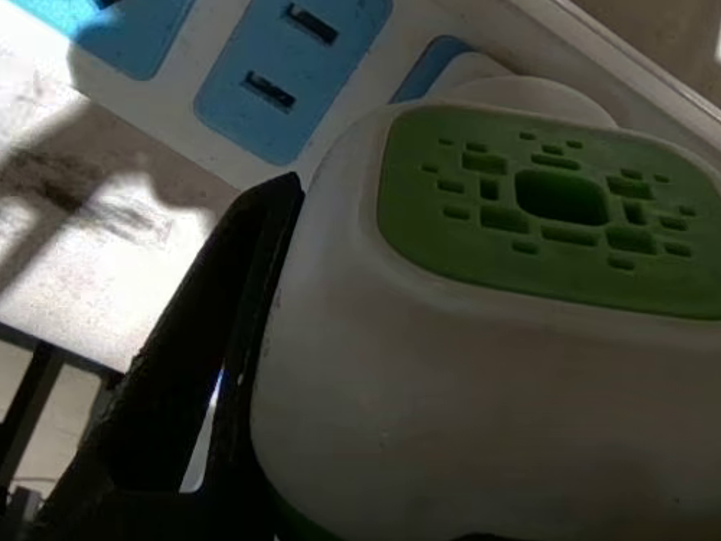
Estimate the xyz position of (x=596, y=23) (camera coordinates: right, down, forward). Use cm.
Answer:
(4.5, -4.7, 17.3)

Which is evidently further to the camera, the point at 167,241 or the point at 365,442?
the point at 167,241

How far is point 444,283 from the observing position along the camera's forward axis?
78 millimetres

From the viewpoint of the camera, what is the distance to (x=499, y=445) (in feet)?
0.245

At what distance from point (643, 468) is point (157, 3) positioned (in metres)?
0.112

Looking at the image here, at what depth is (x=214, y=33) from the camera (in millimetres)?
154

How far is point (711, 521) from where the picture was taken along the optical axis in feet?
0.246

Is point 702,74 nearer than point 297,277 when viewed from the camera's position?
No

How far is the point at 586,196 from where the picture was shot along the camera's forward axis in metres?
0.092

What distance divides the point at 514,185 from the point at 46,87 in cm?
13.0

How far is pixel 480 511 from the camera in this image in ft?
0.250

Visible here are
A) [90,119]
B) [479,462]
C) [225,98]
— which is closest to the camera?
[479,462]

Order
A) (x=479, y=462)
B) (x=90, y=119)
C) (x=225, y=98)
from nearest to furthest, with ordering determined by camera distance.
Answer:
(x=479, y=462), (x=225, y=98), (x=90, y=119)

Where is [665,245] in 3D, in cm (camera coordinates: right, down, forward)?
(2.9, -0.2, 8.6)

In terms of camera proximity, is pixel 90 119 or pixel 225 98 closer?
pixel 225 98

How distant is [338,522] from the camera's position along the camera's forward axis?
0.258 ft

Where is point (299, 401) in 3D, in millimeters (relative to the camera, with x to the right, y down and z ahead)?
(-5, 11, 79)

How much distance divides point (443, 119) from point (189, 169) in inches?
4.30

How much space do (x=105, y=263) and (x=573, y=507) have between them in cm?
15.9

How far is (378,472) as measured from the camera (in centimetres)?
7.7

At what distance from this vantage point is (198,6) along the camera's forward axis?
0.497 ft

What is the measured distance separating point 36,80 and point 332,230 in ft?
0.418

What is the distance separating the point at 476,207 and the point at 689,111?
91 mm
